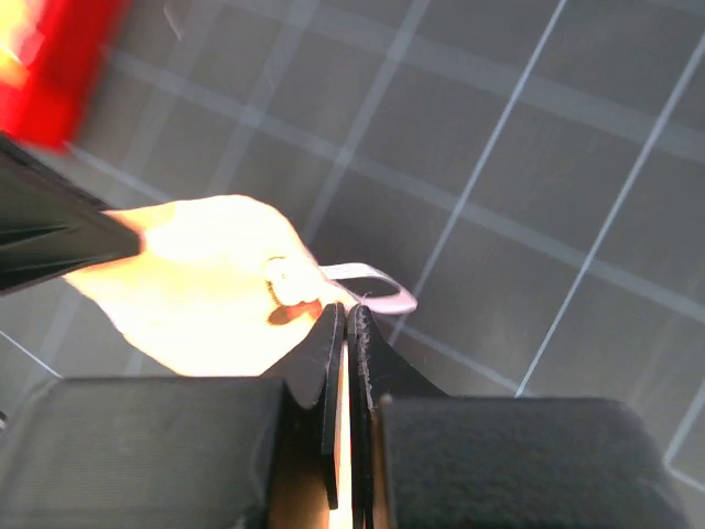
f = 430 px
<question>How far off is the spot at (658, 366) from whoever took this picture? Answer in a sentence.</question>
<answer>The spot at (658, 366) sits about 312 millimeters away.</answer>
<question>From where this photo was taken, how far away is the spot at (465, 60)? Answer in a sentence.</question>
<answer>I'd say 373 millimeters.</answer>
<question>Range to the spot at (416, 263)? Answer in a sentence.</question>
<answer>The spot at (416, 263) sits about 367 millimeters away.</answer>
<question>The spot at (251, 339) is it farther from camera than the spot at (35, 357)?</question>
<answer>No.</answer>
